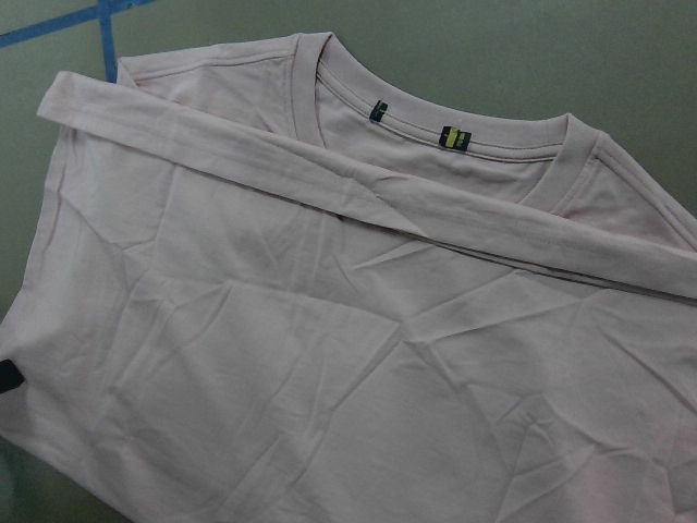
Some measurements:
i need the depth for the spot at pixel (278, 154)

12.9 inches

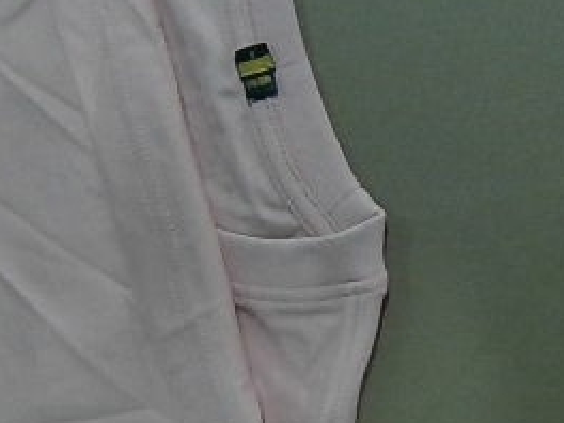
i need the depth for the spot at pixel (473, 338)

11.8 inches

